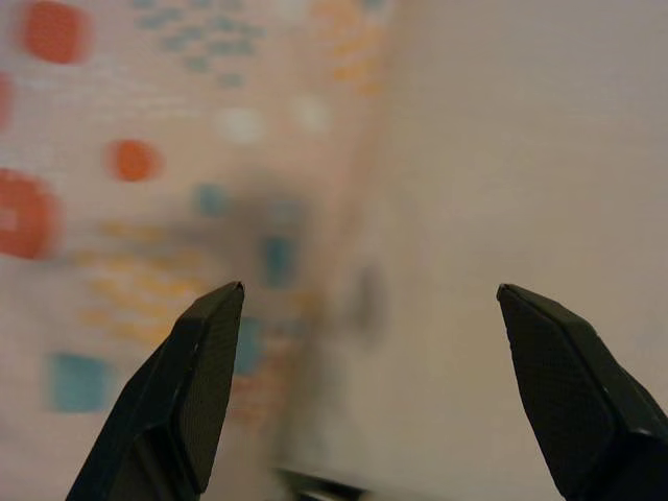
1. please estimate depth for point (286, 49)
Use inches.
About 7.8 in.
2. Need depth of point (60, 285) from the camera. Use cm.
About 15.9 cm.
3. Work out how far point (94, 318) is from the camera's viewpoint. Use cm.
About 16.5 cm.
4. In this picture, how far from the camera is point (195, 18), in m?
About 0.180 m.
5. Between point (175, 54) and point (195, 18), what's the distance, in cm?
About 2.0 cm.
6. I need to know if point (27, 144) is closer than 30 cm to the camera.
Yes.
